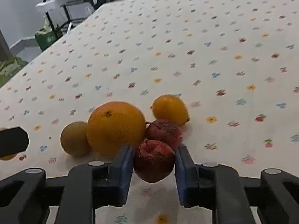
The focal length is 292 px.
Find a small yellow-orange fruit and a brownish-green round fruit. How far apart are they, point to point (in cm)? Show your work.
Small yellow-orange fruit: pixel (169, 109), depth ≈ 20.7 cm
Brownish-green round fruit: pixel (76, 138), depth ≈ 20.6 cm
Difference in the image plane ≈ 7.1 cm
Depth difference = 20.7 - 20.6 = 0.1 cm
Total distance = sqrt(difference in the image plane^2 + depth difference^2) = sqrt(7.1^2 + 0.1^2) = 7.1 cm
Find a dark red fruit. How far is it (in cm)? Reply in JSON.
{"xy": [153, 159], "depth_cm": 12.9}
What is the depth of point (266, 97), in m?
0.22
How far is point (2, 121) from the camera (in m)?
0.28
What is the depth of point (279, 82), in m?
0.23
